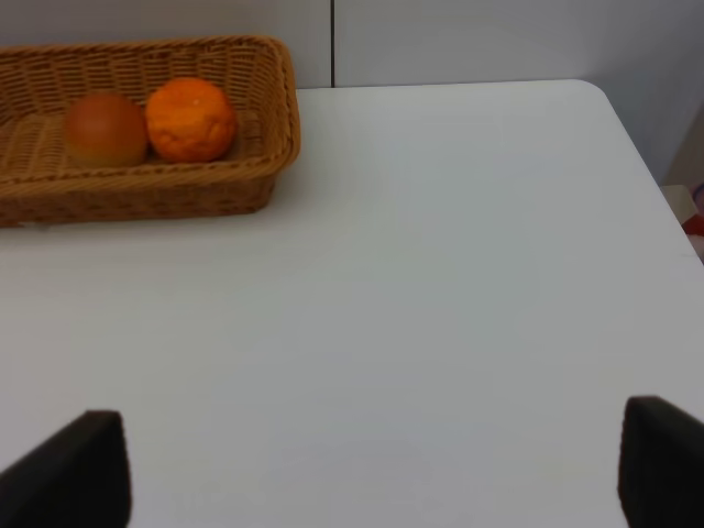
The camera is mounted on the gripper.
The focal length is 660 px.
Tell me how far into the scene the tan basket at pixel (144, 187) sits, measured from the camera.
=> 47.0 centimeters
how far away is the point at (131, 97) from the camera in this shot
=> 60.4 centimeters
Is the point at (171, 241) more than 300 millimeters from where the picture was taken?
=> yes
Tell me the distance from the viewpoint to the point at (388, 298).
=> 47.4 centimeters
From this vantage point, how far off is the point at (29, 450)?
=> 39.8 centimeters
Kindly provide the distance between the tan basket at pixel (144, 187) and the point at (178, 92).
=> 10.1 centimeters
